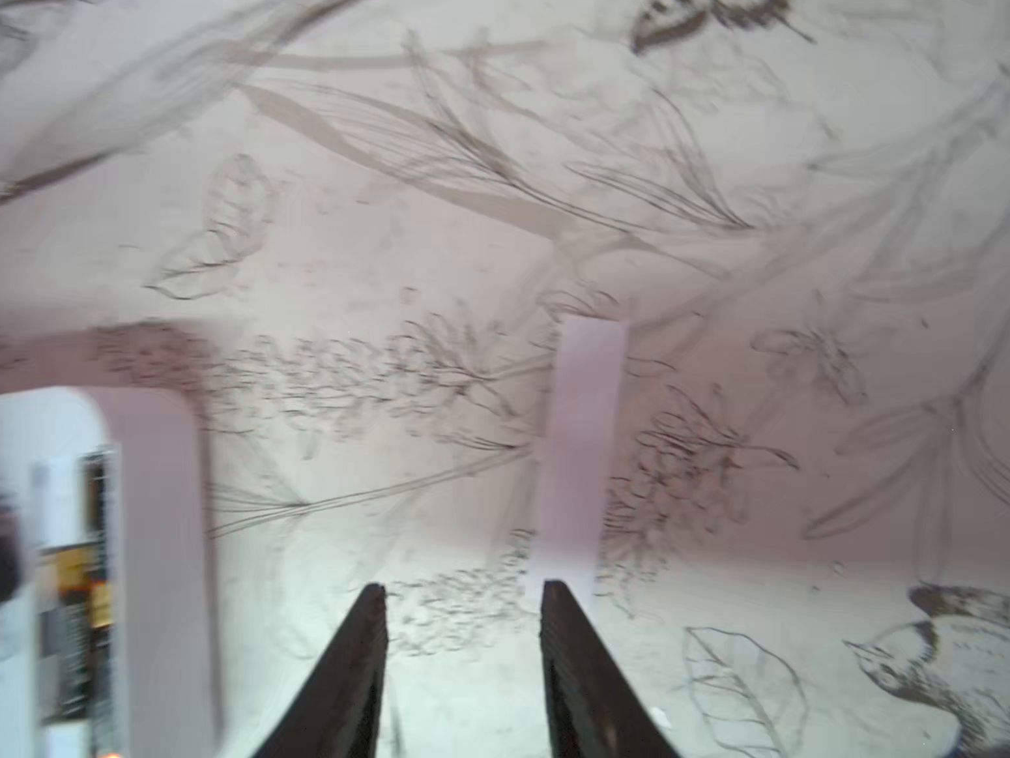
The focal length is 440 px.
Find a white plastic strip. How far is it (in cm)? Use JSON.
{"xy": [575, 452], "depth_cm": 16.0}
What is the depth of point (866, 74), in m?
0.163
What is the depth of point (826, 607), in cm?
14.7
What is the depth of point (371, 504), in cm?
16.7
